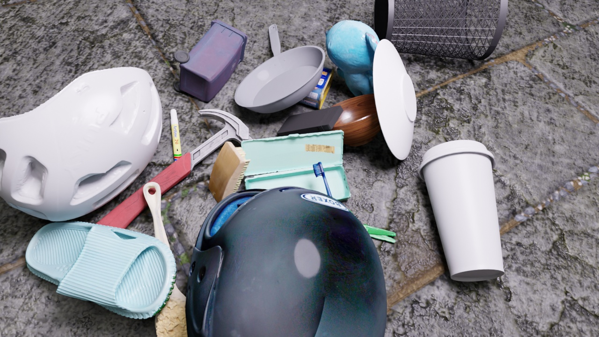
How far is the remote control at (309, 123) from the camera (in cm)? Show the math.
Edges: (279, 129), (339, 117)
Actual size parallel to the image plane ≈ 11.9 cm
Apparent size = √((339 - 279)² + (129 - 117)²) = 61 px
Focal length ≈ 430 px
Depth = focal length · actual size / apparent size = 430 · 11.9 / 61 = 83.9 cm
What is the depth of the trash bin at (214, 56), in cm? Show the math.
Edges: (230, 25), (183, 93)
Actual size parallel to the image plane ≈ 17.2 cm
Apparent size = √((230 - 183)² + (93 - 25)²) = 83 px
Depth = focal length · actual size / apparent size = 430 · 17.2 / 83 = 89.1 cm
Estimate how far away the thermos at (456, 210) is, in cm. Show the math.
Edges: (454, 140), (466, 281)
Actual size parallel to the image plane ≈ 24.4 cm
Apparent size = √((466 - 454)² + (281 - 140)²) = 142 px
Depth = focal length · actual size / apparent size = 430 · 24.4 / 142 = 73.9 cm
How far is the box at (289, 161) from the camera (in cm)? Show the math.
Edges: (244, 175), (346, 175)
Actual size parallel to the image plane ≈ 18.1 cm
Apparent size = 346 - 244 = 102 px
Depth = focal length · actual size / apparent size = 430 · 18.1 / 102 = 76.3 cm
